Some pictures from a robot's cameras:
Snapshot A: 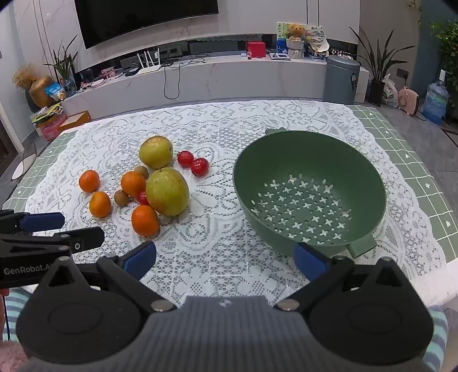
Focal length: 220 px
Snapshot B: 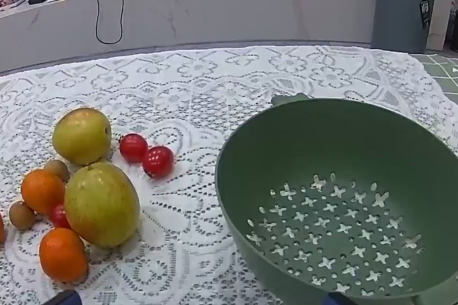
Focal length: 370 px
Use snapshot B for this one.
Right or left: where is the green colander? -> right
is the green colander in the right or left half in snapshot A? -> right
